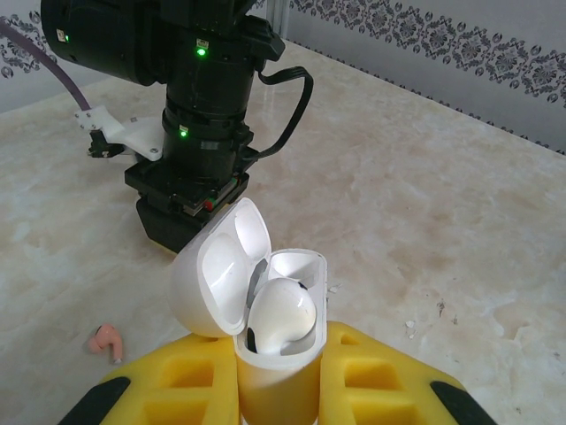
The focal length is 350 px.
more distant of pixel (92, 233) / the lid-up white charging case @ (276, 376):
pixel (92, 233)
measured distance the lid-up white charging case @ (276, 376) to pixel (317, 146):
17.0 in
distance pixel (71, 378) to pixel (29, 105):
16.0 in
range to pixel (317, 146):
18.8 in
shallower of pixel (407, 70) and pixel (552, 395):
pixel (552, 395)
camera depth of pixel (168, 202):
9.8 in
nearest pick (pixel (29, 105), pixel (71, 378)):
pixel (71, 378)
